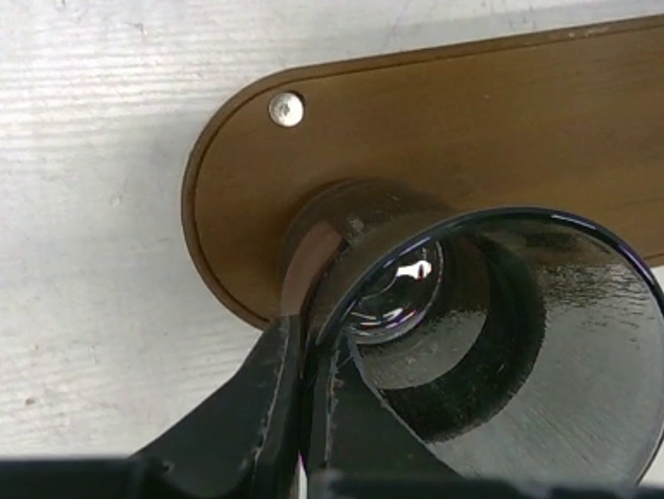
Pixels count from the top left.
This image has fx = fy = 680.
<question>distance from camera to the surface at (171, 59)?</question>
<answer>25.1 centimetres</answer>
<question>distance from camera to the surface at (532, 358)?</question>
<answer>18.0 centimetres</answer>
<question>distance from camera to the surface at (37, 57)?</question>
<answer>24.1 centimetres</answer>
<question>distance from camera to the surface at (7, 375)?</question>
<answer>25.8 centimetres</answer>
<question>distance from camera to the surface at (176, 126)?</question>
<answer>25.6 centimetres</answer>
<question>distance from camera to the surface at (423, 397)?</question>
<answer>19.8 centimetres</answer>
